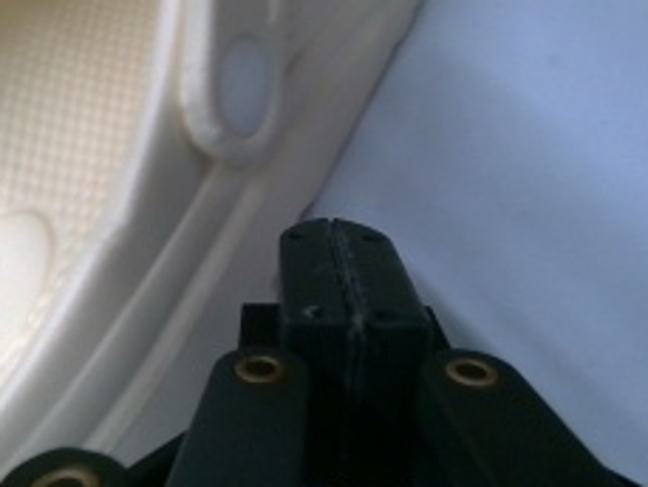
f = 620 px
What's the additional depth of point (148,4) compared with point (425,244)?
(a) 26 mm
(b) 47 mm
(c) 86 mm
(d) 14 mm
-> b
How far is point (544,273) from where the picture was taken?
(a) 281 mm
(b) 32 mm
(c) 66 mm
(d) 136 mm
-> d
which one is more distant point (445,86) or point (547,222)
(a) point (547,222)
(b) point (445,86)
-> b
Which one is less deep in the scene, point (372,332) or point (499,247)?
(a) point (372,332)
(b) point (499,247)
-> a
